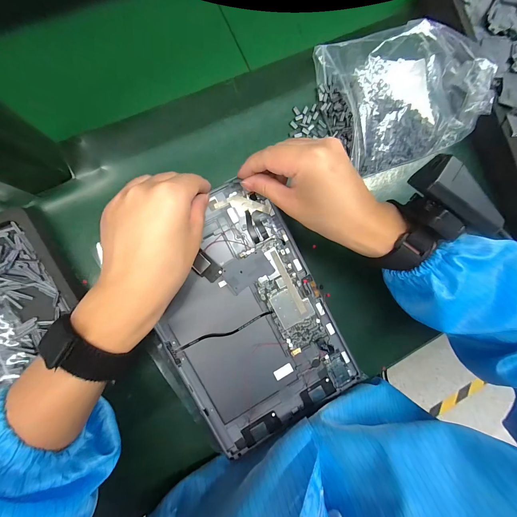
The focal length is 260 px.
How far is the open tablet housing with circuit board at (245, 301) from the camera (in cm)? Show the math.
Opposite edges: (213, 190), (338, 395)
Physical span ≈ 25.2 cm
Span in pixels = √((338 - 213)² + (395 - 190)²) = 240 px
Depth = focal length · physical span / span in pixels = 260 · 25.2 / 240 = 27.3 cm
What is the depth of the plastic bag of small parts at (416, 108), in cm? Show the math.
Opposite edges: (351, 114), (496, 63)
Physical span ≈ 17.4 cm
Span in pixels = √((496 - 351)² + (114 - 63)²) = 154 px
Depth = focal length · physical span / span in pixels = 260 · 17.4 / 154 = 29.4 cm
